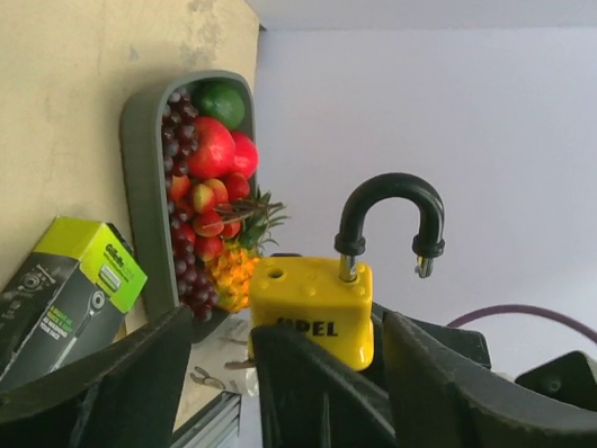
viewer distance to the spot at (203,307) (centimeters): 58.9
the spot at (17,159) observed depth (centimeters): 37.8
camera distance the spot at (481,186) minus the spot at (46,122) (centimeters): 36.6
